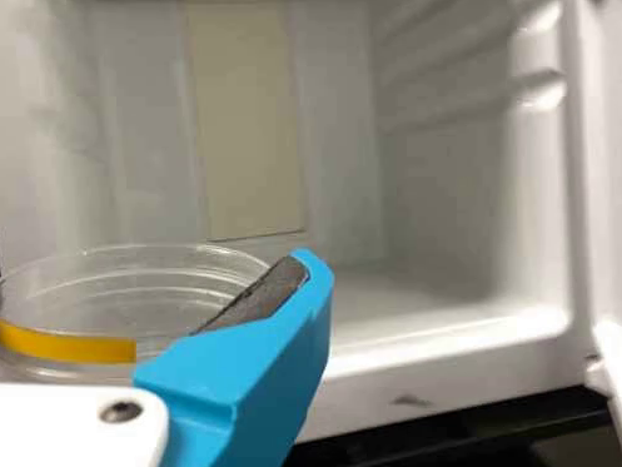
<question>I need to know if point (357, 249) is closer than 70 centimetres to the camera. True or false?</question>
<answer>true</answer>
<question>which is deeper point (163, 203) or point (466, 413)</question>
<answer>Seen from the camera, of point (163, 203) and point (466, 413) the further one is point (163, 203).</answer>
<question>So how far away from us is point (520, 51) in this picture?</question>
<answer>Point (520, 51) is at a depth of 32.7 centimetres.</answer>
